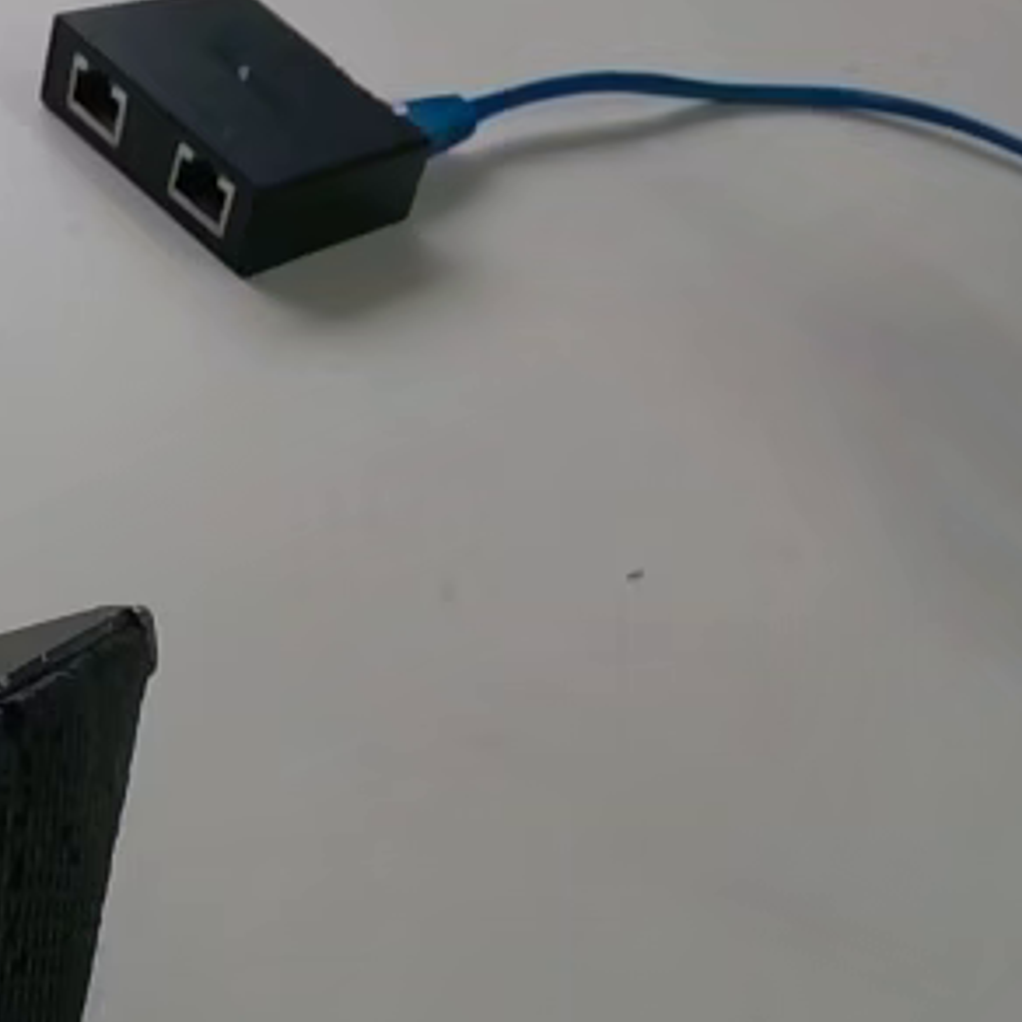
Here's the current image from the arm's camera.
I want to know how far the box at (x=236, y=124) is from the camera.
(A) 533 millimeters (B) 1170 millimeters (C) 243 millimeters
(C) 243 millimeters
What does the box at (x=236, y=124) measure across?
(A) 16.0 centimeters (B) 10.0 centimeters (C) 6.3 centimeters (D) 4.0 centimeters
(C) 6.3 centimeters
